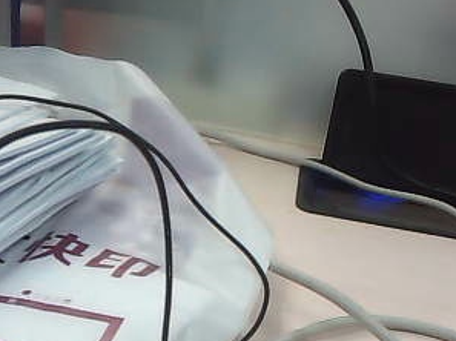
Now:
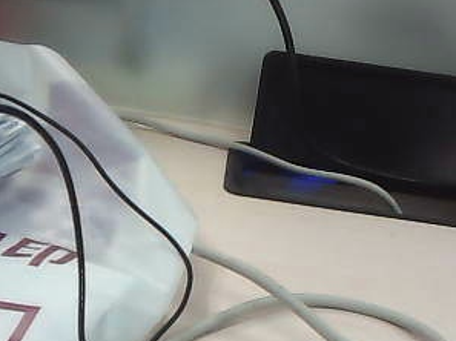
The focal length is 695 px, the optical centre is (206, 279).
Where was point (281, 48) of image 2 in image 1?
[358, 66]
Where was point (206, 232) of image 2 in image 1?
[281, 249]
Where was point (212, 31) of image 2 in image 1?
[288, 48]
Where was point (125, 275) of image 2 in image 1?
[203, 290]
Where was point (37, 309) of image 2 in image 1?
[121, 320]
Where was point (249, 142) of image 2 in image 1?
[321, 159]
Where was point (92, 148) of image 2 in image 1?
[174, 162]
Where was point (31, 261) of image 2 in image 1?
[113, 273]
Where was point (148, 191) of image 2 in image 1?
[226, 206]
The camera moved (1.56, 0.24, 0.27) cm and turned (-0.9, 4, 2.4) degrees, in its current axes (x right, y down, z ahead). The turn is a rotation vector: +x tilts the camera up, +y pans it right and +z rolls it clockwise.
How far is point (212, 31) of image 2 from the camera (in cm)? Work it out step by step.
In image 1: (288, 48)
Lens distortion: small
With the camera's turn undone = (288, 48) rotated by (0.9, -4, -2.4) degrees = (229, 35)
Parallax in x = 229 − 212 = 17 px
Pixels from centre = 229 − 206 = 23 px
Depth = (focal length × move right − pixels from centre × move ahead) / parallax = (695 × 1.56 − 23 × 0.27) / 17 = (1084.2 − 6.21) / 17 = 1077.99 / 17 = 63.4 cm
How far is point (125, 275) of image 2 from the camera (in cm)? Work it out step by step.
In image 1: (203, 290)
Lens distortion: small
With the camera's turn undone = (203, 290) rotated by (0.9, -4, -2.4) degrees = (155, 280)
Parallax in x = 155 − 125 = 30 px
Pixels from centre = 155 − 206 = -51 px
Depth = (focal length × move right − pixels from centre × move ahead) / parallax = (695 × 1.56 − (-51) × 0.27) / 30 = (1084.2 − (-13.77)) / 30 = 1097.97 / 30 = 36.6 cm
